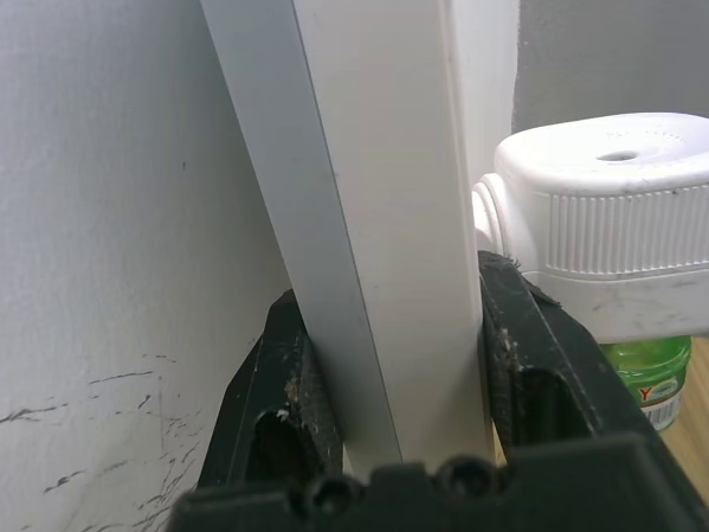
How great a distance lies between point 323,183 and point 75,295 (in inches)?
2.25

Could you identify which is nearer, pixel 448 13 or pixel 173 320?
pixel 448 13

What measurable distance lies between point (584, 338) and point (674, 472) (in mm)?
18

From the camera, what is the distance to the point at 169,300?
0.107 meters

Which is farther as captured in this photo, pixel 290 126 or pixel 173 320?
pixel 173 320

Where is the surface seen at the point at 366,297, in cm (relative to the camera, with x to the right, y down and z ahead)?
(0.2, 0.5, 6.9)

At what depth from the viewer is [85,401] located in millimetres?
93

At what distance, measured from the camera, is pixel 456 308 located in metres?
0.068

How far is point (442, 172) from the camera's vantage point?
6.0 cm

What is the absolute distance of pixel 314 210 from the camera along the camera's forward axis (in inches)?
2.52

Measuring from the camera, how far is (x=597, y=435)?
63mm

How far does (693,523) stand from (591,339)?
0.074 ft

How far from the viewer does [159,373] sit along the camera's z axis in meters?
0.107

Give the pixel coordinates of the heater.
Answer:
(622,235)

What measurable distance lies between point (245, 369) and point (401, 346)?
2.4cm

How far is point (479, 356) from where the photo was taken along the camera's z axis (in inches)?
2.80

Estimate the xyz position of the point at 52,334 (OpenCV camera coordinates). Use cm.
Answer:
(-5.5, 1.3, 8.5)

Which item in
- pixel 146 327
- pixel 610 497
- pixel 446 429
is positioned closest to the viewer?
pixel 610 497
